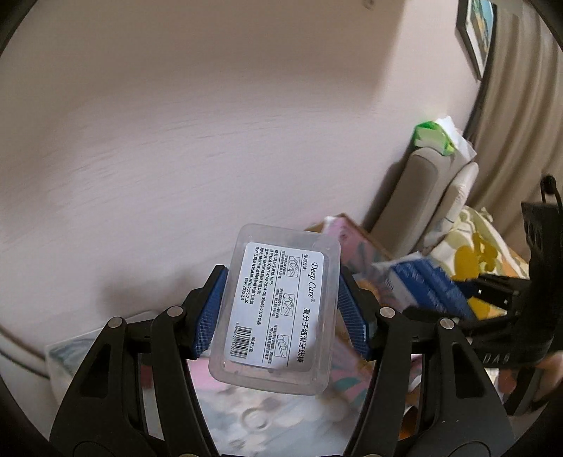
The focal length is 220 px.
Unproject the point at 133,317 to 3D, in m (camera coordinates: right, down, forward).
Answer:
(-0.225, 0.134, 0.256)

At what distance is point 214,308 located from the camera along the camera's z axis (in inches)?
3.73

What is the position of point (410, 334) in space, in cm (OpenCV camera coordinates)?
(5.0, 4.0, 6.5)

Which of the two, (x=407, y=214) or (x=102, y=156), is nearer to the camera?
(x=102, y=156)

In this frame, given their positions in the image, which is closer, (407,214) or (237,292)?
(237,292)

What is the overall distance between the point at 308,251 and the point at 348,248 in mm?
298

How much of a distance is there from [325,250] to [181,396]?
98 mm

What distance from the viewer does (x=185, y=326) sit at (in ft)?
0.246

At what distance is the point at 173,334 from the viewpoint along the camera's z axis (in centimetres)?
6.8

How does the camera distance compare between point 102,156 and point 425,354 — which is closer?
point 425,354

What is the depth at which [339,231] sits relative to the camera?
0.400 m

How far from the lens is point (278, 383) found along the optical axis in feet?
0.277

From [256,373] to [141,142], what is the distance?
0.708 ft

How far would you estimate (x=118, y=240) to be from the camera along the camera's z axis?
0.639 ft

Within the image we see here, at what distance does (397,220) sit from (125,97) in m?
0.643

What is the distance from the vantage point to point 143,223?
0.714 feet

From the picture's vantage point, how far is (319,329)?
97 mm
